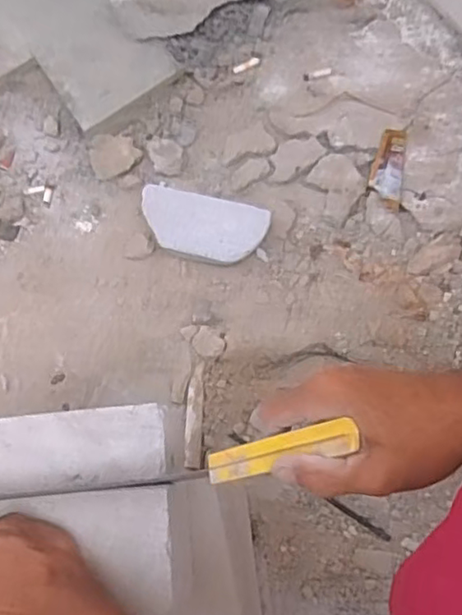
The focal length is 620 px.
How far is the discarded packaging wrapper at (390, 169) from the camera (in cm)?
73.9
